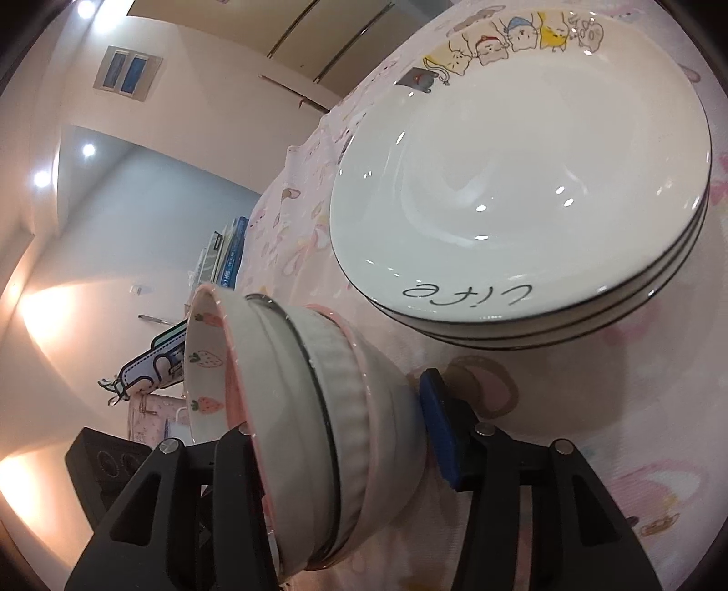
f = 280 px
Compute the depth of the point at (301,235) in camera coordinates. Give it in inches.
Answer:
12.1
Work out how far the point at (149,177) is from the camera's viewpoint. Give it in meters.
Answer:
2.396
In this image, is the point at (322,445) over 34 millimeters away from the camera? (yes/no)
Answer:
yes
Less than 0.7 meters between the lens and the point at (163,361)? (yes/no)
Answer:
yes
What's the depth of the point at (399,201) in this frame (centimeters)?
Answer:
16.7
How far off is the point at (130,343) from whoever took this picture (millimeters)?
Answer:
1616
